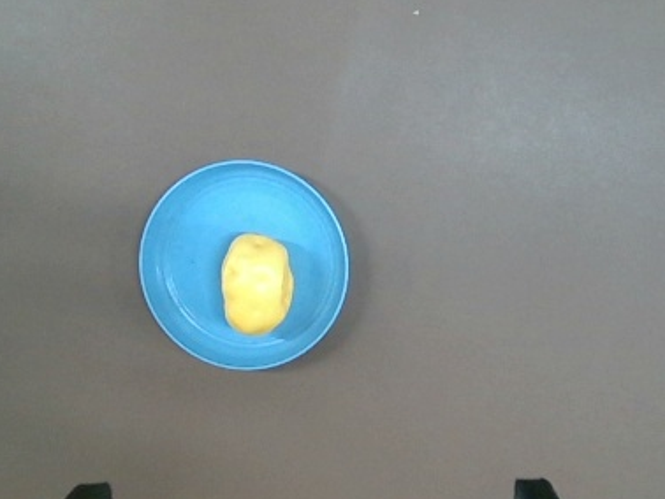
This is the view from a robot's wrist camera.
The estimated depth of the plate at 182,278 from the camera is 26 in.
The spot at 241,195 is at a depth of 26 in.
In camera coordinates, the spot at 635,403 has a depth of 25 in.
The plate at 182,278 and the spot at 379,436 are 10 in apart.
